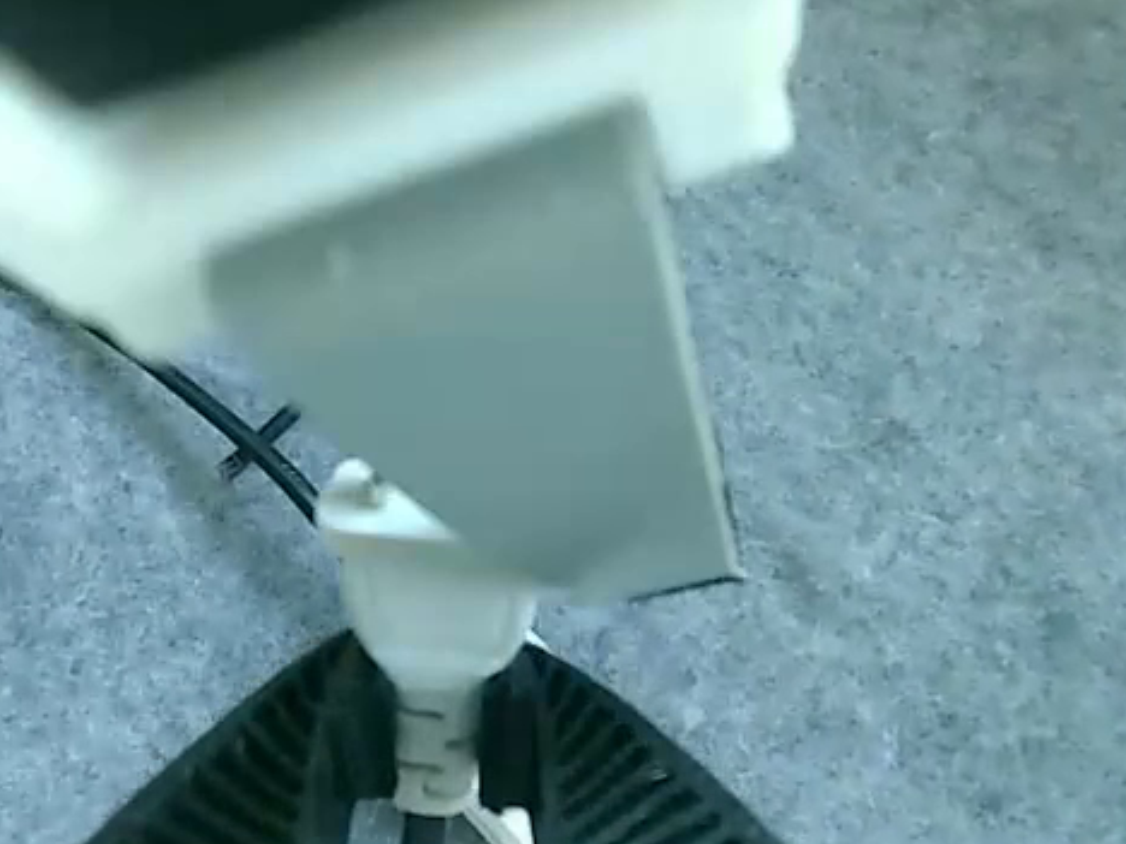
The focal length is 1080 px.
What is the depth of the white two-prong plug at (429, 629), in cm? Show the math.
Physical span ≈ 1.9 cm
Edge pixels: (363, 648), (535, 600)
Apparent span = √((535 - 363)² + (648 - 600)²) = 179 px
Depth = focal length · physical span / apparent span = 1080 · 1.9 / 179 = 11.5 cm
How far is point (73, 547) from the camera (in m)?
0.22
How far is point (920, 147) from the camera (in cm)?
27.0
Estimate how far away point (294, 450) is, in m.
0.23
